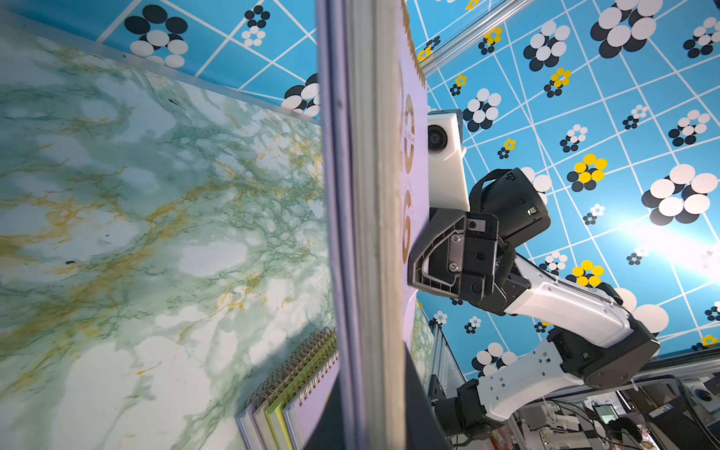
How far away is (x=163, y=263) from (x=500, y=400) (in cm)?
59.6

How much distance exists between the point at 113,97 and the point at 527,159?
879 mm

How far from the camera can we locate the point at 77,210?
0.22 m

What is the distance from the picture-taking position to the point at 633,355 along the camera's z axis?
0.34 m

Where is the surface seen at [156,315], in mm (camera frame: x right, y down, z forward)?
(-201, 90, 233)

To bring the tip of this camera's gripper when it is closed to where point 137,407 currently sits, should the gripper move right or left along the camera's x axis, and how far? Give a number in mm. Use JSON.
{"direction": "left", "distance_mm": 187}

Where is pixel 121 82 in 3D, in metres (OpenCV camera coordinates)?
(-0.293, -0.140, 0.292)

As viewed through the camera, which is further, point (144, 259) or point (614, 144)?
point (614, 144)

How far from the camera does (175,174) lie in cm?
30.5

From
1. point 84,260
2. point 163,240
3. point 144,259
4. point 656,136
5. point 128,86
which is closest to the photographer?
point 84,260

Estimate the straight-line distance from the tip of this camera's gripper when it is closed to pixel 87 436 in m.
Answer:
0.23

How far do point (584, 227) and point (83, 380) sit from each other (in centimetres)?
97.3

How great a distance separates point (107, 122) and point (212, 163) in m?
0.11

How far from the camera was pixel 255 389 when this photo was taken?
0.28 m

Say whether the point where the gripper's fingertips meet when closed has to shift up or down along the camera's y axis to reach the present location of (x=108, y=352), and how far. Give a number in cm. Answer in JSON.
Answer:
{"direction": "down", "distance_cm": 5.4}

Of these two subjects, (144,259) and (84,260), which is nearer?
(84,260)

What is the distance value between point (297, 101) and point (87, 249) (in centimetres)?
54.0

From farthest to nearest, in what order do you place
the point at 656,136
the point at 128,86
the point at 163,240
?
the point at 656,136, the point at 128,86, the point at 163,240

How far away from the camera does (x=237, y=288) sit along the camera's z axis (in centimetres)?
31.3

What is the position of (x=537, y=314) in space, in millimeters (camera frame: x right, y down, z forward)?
(215, 126, 327)

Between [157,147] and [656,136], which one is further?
[656,136]

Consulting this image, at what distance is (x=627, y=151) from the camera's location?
664mm

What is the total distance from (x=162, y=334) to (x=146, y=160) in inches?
6.98

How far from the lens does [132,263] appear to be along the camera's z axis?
0.23 meters

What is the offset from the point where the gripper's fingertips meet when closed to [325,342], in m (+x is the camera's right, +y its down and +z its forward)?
(-0.065, 0.121, 0.256)

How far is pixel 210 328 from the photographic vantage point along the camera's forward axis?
268 millimetres

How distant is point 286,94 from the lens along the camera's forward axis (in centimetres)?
60.6
